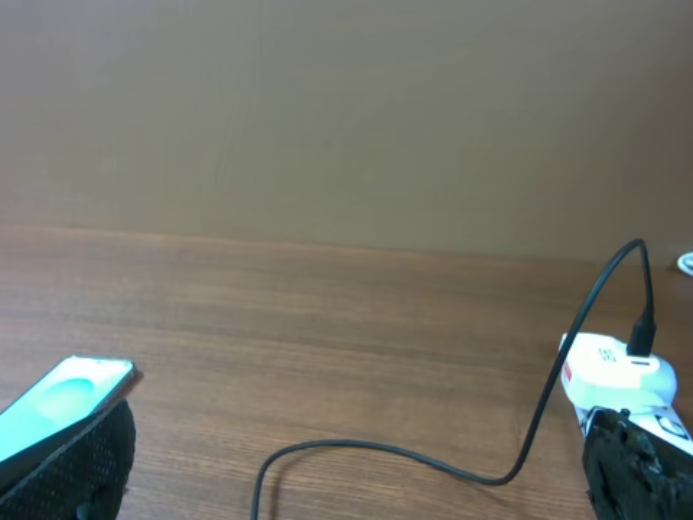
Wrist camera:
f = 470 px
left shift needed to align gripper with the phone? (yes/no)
Yes

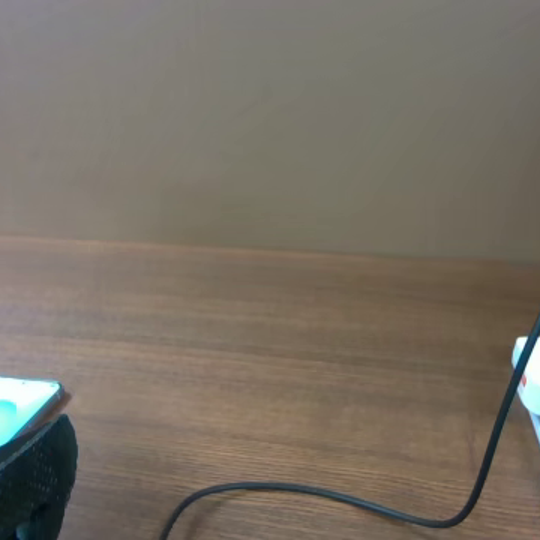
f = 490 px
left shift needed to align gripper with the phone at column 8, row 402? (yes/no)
Yes

